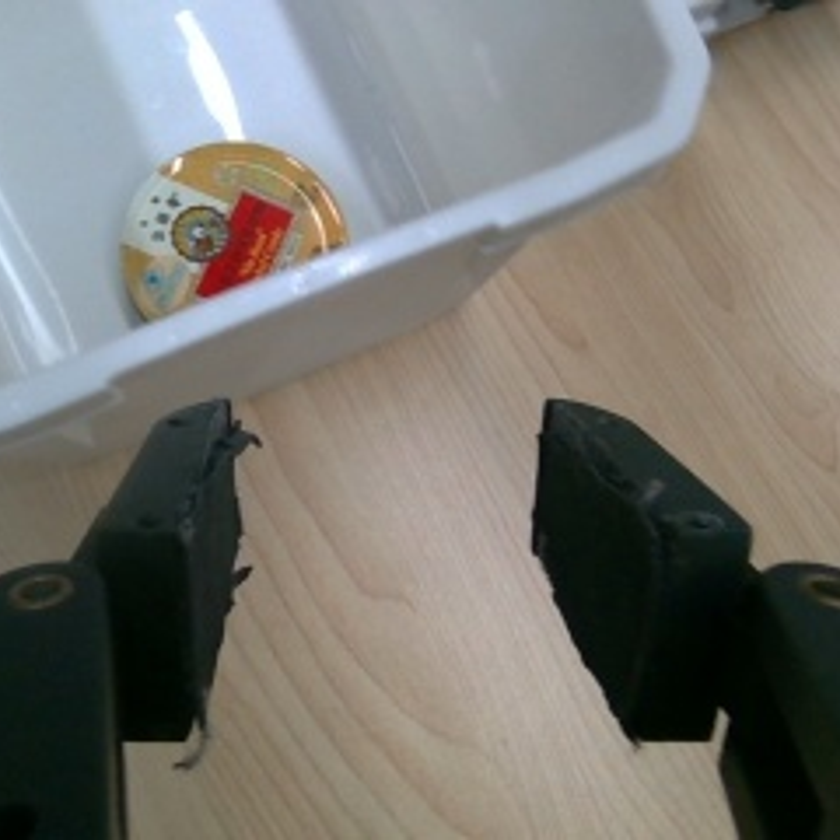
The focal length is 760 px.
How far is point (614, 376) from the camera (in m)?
0.264
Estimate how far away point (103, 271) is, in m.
0.252
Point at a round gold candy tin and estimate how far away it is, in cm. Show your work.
Location: (232, 215)
Endpoints: (122, 254), (318, 178)
Size in the image = √((318 - 122)² + (254 - 178)²) = 210 px
Physical size ≈ 6.3 cm
Distance from the camera = focal length × physical size / size in the image = 760 × 6.3 / 210 = 22.8 cm
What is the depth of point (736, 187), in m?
0.278
